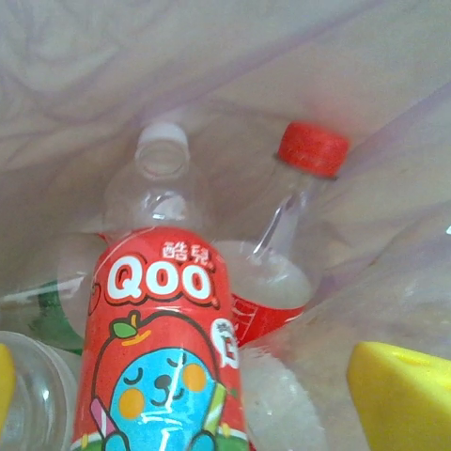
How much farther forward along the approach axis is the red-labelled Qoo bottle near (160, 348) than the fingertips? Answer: roughly 22 millimeters
